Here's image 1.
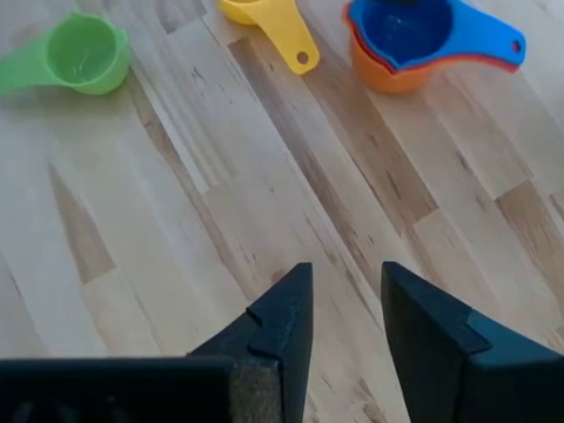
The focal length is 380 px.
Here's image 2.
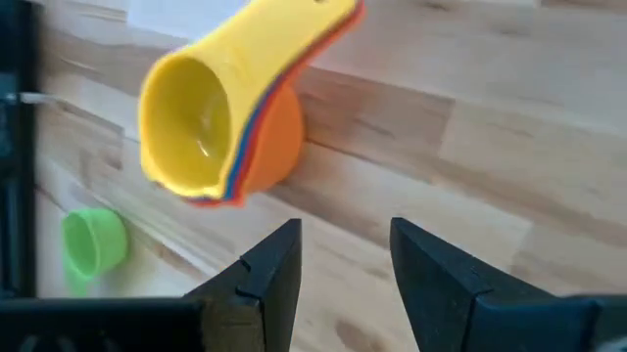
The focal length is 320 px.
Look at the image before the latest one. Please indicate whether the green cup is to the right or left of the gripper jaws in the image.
left
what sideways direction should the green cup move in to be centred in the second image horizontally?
right
